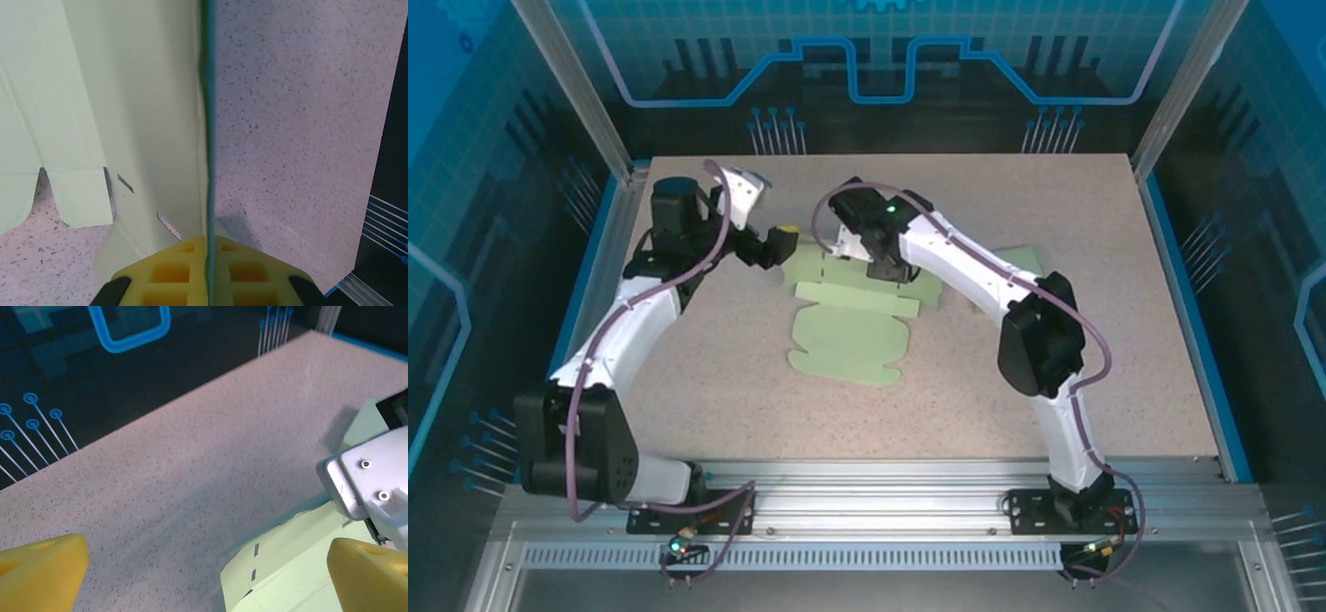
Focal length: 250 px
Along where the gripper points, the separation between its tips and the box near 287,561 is 14 cm.
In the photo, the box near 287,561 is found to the right of the gripper.
